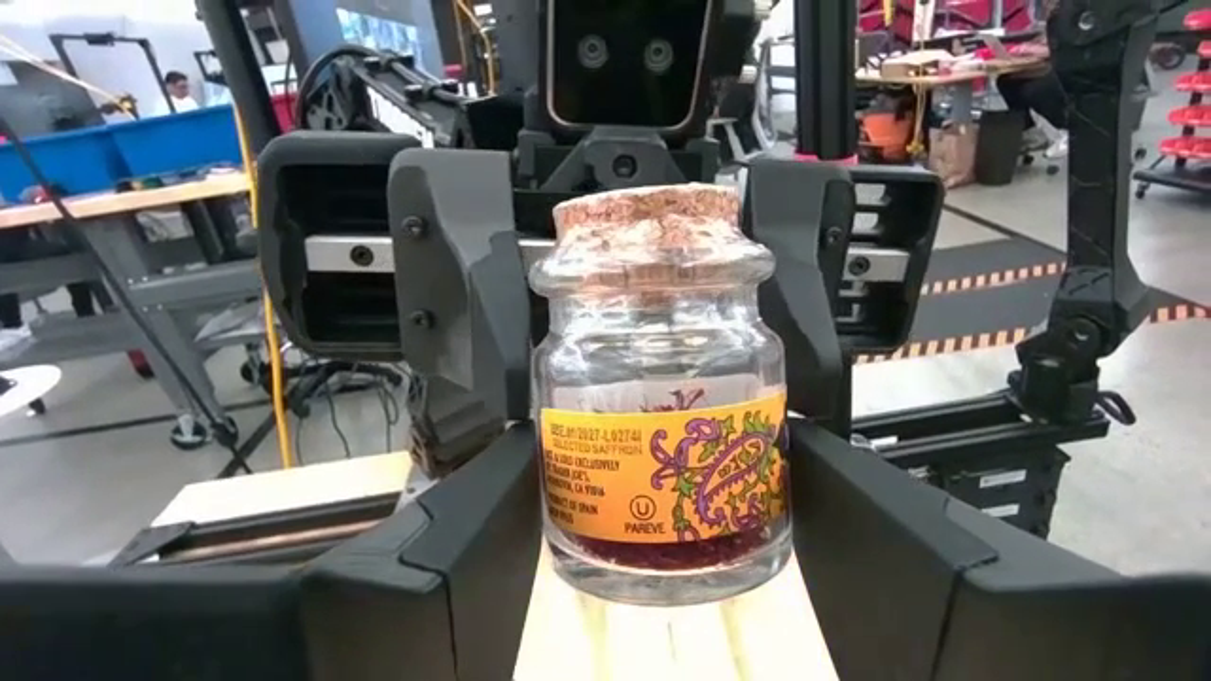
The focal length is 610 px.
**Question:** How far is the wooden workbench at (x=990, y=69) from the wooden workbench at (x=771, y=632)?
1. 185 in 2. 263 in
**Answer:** 1

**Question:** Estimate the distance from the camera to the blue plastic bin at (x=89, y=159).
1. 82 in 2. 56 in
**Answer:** 1

